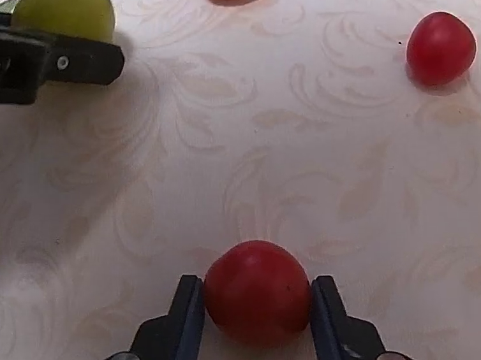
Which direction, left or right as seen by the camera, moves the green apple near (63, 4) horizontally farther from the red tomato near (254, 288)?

Left

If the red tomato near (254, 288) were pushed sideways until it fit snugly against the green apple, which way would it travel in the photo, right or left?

Left

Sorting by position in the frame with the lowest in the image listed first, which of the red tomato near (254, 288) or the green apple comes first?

The red tomato

